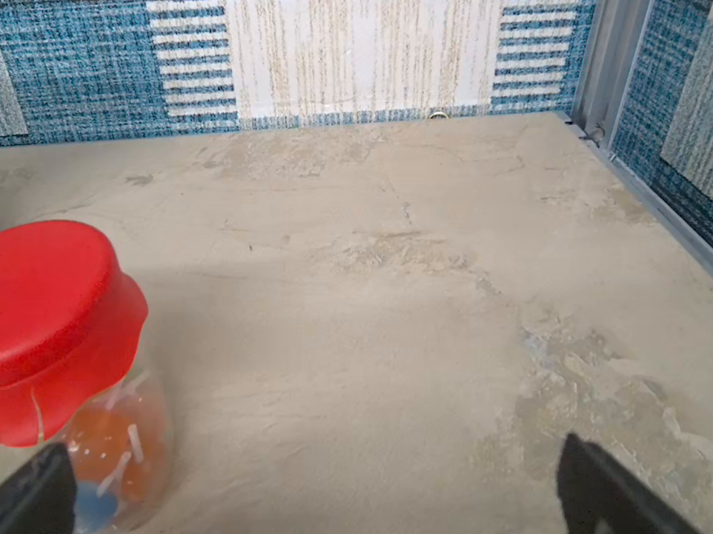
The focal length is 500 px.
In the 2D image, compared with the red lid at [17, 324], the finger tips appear lower.
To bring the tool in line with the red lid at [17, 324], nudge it left.
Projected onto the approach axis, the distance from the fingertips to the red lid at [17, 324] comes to 56 mm.
